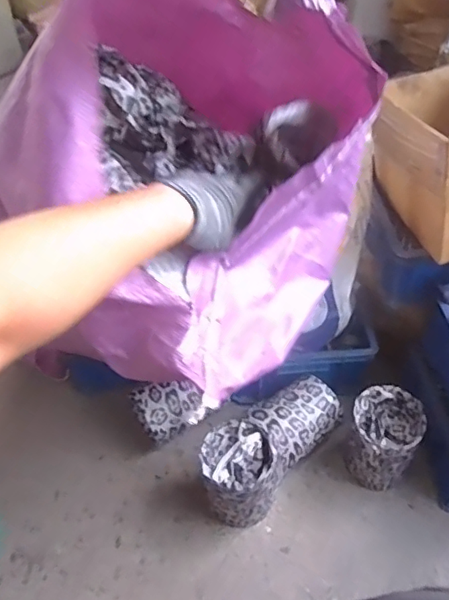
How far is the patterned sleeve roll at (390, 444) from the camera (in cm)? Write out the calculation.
Endpoints: (384, 385), (384, 491)
True span ≈ 19.2 cm
Apparent span = 491 - 385 = 106 px
Focal length ≈ 530 px
Distance from the camera = focal length · true span / apparent span = 530 · 19.2 / 106 = 96.0 cm
